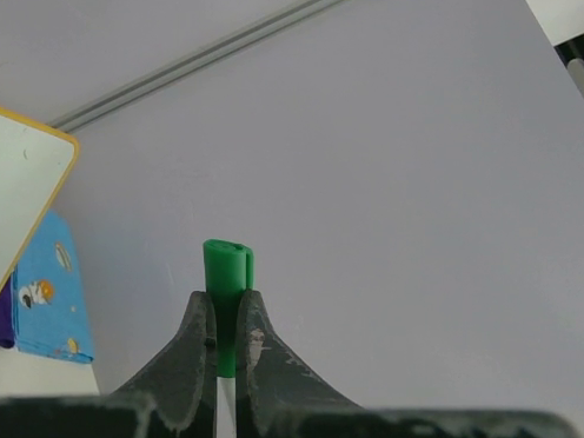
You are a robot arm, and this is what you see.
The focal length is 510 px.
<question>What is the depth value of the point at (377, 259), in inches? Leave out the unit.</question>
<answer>34.7</answer>
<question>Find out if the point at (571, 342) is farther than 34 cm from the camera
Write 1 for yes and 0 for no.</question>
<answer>1</answer>
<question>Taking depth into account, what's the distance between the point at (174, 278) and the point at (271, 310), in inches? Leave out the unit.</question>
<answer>7.5</answer>
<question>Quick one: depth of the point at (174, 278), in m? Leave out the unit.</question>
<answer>0.921</answer>
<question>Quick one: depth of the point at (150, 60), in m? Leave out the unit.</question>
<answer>0.945</answer>
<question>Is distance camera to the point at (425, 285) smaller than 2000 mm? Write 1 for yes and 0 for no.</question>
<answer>1</answer>
